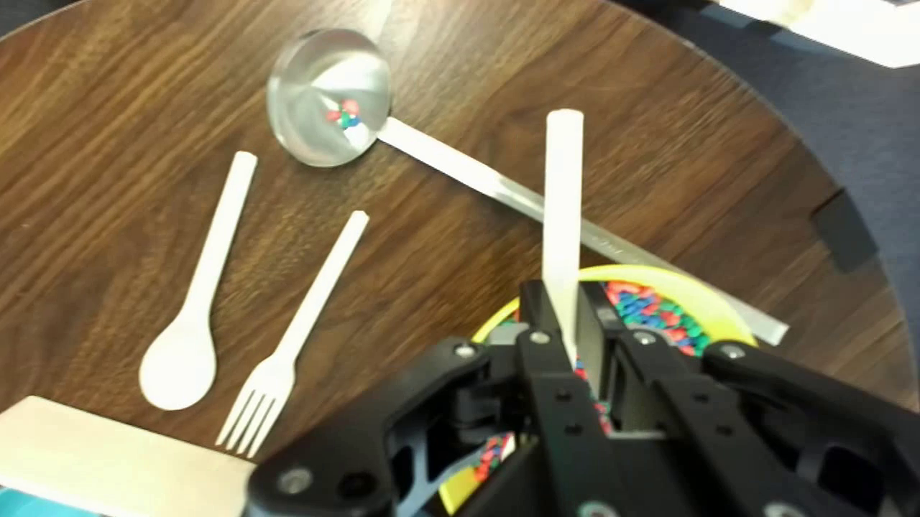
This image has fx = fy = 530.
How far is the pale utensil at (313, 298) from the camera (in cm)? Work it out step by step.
Physical size: about 15.5 cm
Edges: (238, 443), (359, 211)
Size in the image = sqrt((359 - 238)^2 + (443 - 211)^2) = 262 px
Distance from the camera = focal length * physical size / size in the image = 530 * 15.5 / 262 = 31.4 cm
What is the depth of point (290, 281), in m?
0.30
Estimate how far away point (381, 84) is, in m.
0.26
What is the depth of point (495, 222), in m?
0.30
